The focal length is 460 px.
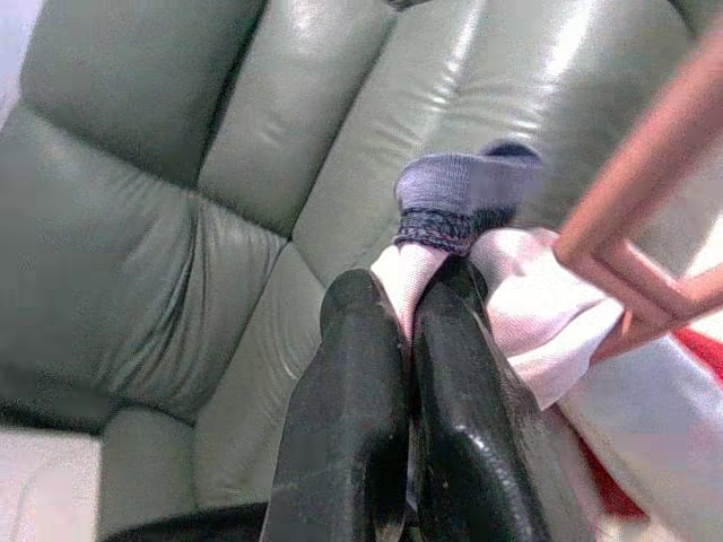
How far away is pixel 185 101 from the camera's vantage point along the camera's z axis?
2.918 feet

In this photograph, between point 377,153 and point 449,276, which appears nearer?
point 449,276

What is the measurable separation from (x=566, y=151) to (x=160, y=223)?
0.765 metres

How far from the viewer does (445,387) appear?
0.060 meters

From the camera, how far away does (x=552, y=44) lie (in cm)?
53.3

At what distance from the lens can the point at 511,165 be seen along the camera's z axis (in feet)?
0.284

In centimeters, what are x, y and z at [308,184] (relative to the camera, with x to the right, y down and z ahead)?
(-11.3, -17.8, 93.0)

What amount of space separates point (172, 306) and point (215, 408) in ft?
0.758

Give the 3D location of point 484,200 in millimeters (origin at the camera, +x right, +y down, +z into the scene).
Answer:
(23, -13, 85)

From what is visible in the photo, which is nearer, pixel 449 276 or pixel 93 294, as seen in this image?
pixel 449 276

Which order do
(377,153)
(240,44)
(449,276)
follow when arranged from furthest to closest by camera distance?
(240,44) > (377,153) > (449,276)

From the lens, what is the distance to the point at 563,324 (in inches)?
3.86

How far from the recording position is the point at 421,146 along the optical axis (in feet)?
2.214

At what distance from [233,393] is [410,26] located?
0.782 meters

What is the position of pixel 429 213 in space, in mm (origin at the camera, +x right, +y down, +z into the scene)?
(12, -11, 85)

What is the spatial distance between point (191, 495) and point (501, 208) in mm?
984

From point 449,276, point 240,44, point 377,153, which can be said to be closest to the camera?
point 449,276

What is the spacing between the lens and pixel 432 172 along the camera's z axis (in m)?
0.086

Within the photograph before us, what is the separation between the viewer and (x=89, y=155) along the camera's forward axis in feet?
2.926

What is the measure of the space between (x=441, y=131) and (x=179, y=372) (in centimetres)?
72.5

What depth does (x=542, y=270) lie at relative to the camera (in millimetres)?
98

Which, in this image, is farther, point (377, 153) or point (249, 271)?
point (249, 271)

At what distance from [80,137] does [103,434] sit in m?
0.658
